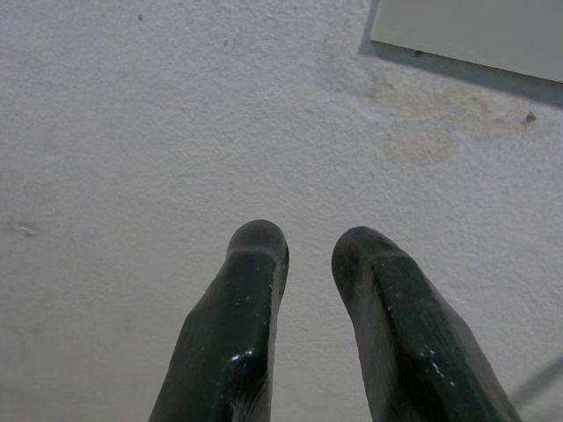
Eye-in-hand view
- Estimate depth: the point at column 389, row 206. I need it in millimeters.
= 209
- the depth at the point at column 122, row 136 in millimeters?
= 204
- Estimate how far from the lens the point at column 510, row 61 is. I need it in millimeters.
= 163
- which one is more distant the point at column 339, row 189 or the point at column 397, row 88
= point at column 339, row 189
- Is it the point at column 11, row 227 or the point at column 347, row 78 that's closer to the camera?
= point at column 347, row 78
